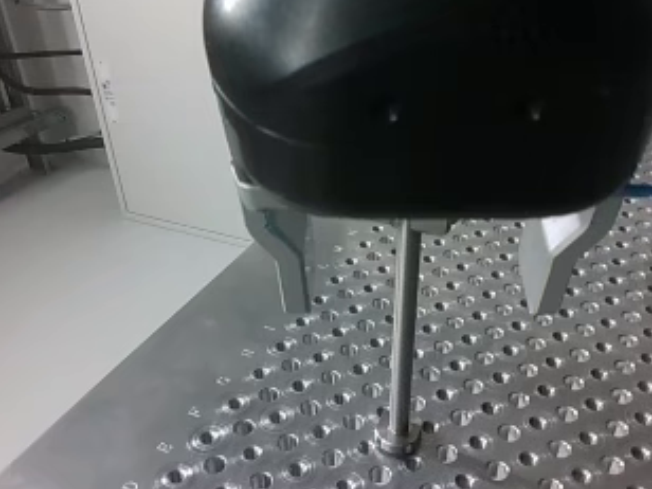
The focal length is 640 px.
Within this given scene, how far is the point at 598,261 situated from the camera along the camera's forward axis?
361mm

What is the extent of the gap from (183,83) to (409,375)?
1353 mm

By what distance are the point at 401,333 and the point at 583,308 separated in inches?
5.90

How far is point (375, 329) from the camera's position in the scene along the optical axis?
0.317 meters

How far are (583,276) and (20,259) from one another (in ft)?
5.181

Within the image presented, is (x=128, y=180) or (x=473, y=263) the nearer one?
(x=473, y=263)

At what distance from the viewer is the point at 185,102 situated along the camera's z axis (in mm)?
1505

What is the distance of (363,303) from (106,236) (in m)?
1.515

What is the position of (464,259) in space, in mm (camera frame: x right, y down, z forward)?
(80, 9, 368)

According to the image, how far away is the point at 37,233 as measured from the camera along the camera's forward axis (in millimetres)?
1745

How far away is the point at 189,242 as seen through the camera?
1694mm

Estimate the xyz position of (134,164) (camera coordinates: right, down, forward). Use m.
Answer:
(-0.485, -0.204, 1.681)

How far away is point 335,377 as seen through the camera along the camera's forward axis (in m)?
0.289

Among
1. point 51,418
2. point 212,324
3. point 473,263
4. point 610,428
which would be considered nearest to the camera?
point 610,428

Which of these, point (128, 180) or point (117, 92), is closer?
point (117, 92)

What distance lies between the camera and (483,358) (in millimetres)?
301

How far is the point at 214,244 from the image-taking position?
1685 mm

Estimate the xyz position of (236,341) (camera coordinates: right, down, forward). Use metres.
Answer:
(-0.043, 0.047, 0.311)

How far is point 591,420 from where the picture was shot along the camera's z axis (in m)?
0.263

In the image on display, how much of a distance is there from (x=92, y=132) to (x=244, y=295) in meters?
1.783

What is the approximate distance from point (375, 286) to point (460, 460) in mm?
121

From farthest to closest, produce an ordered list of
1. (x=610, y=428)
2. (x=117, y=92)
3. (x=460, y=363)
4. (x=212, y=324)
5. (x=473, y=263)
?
1. (x=117, y=92)
2. (x=473, y=263)
3. (x=212, y=324)
4. (x=460, y=363)
5. (x=610, y=428)

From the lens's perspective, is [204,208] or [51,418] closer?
[51,418]
